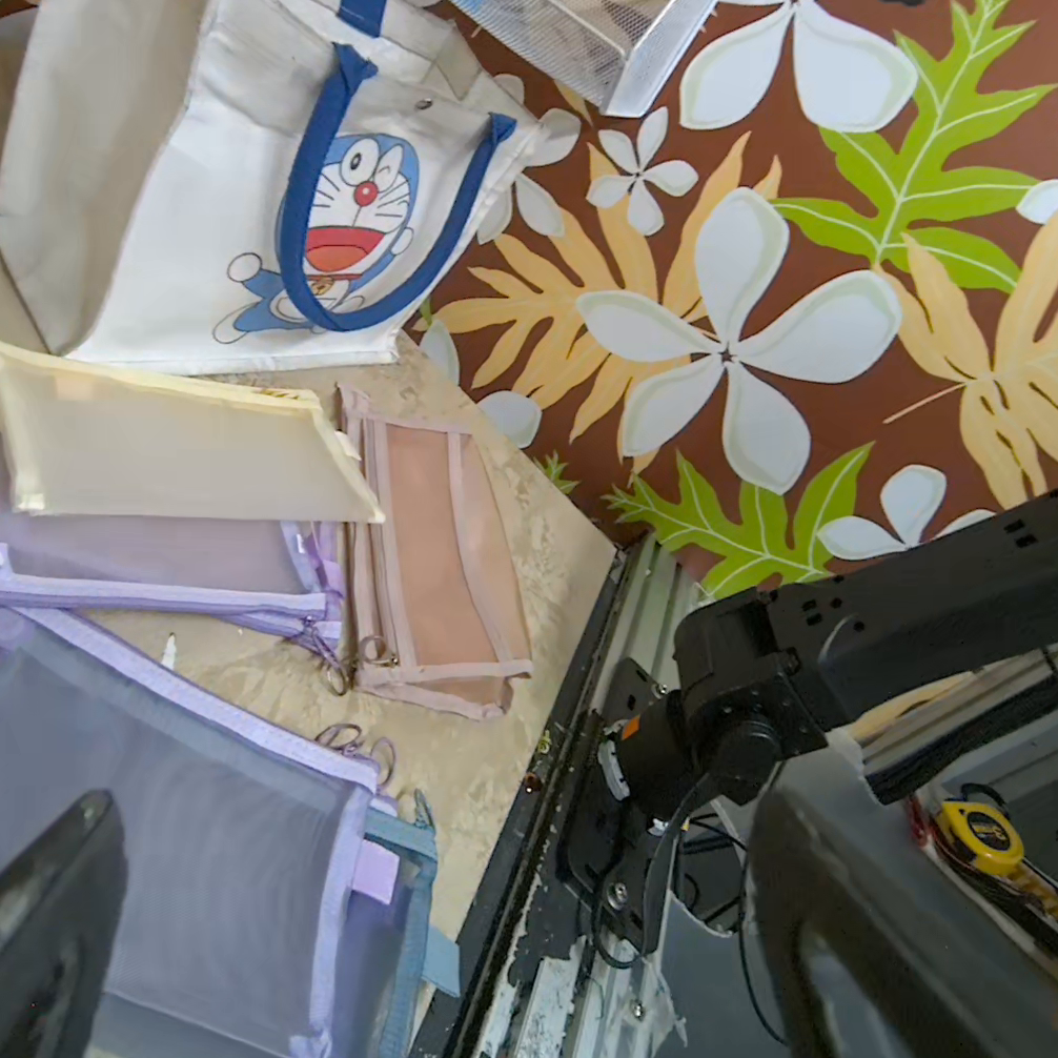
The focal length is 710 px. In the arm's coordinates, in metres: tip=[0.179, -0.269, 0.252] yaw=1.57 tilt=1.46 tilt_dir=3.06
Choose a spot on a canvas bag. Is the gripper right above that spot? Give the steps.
Canvas bag: pixel (181, 194)
Going straight down, the gripper lands: below the picture
Offset right in the picture ≈ -0.105 m
Offset up in the picture ≈ 0.338 m
Picture right, in the arm's axes = (cos(yaw), sin(yaw)) = (cos(1.57), sin(1.57)) = (0.001, 1.000)
Picture up, in the arm's axes = (-sin(yaw), cos(yaw)) = (-1.000, 0.001)
Move = offset right × picture right + offset up × picture up = -0.105 × (0.001, 1.000) + 0.338 × (-1.000, 0.001) = (-0.338, -0.105) m
Goal = tip + move = (0.179, -0.269) + (-0.338, -0.105) = (-0.159, -0.374) m
Length of the move = √((-0.338)² + (-0.105)²) = 0.354 m
Lined up (within 0.02 m)? 0.354 ≥ 0.02, so no
